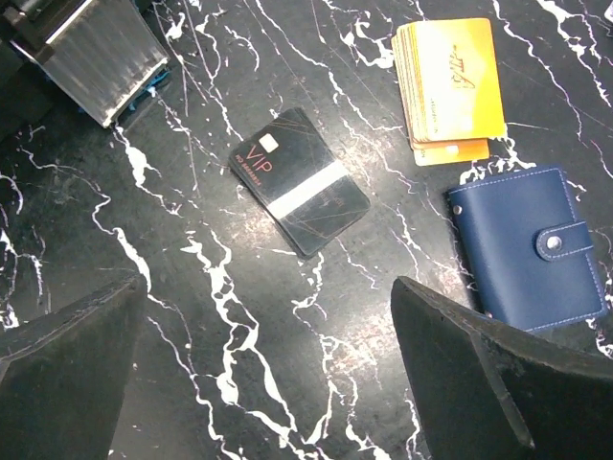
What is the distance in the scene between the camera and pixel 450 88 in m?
0.29

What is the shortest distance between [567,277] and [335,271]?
0.15m

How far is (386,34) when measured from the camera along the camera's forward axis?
0.31 m

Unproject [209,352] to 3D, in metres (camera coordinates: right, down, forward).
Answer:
(-0.064, 0.080, 0.267)

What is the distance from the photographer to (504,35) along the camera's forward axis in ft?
1.04

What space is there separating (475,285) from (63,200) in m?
0.29

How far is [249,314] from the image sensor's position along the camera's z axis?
0.895ft

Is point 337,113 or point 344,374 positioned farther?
point 337,113

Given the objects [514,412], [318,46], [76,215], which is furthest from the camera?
[318,46]

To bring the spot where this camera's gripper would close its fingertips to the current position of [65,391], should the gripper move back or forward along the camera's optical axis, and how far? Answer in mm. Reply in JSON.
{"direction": "back", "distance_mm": 61}

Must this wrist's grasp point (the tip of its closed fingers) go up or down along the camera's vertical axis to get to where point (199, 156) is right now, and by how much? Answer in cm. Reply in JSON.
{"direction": "up", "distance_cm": 7.0}

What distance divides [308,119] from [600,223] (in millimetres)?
219

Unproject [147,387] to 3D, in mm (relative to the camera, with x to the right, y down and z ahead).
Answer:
(-103, 103, 260)

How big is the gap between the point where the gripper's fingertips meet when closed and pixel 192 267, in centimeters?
13.8

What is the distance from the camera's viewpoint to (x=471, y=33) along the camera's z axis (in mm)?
297

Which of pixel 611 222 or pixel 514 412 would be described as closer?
pixel 514 412

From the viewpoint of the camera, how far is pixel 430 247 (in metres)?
0.29

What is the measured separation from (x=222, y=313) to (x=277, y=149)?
0.12 meters

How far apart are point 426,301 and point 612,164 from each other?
0.28 metres

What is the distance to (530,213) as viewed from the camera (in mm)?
285

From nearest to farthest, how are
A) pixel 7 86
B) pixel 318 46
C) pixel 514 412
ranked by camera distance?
pixel 514 412
pixel 7 86
pixel 318 46

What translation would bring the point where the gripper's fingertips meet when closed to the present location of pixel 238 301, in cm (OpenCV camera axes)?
(-3.1, 2.8, 12.5)

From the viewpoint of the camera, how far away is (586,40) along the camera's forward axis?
12.74 inches

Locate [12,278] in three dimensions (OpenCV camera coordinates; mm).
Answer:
(-195, 32, 258)

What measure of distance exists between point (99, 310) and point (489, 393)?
0.10 metres

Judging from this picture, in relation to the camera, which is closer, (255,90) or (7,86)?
(7,86)

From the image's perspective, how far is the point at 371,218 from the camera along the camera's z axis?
0.29m
